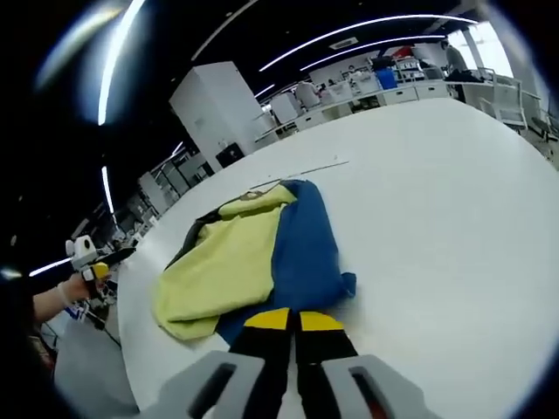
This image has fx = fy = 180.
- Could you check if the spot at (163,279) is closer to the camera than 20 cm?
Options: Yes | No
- No
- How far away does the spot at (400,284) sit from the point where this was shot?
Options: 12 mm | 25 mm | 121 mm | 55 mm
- 121 mm
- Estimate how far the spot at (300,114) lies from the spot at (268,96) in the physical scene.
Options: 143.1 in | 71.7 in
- 143.1 in
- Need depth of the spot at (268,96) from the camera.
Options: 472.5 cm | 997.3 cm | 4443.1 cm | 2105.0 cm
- 472.5 cm
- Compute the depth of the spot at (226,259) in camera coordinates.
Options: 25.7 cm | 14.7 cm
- 25.7 cm
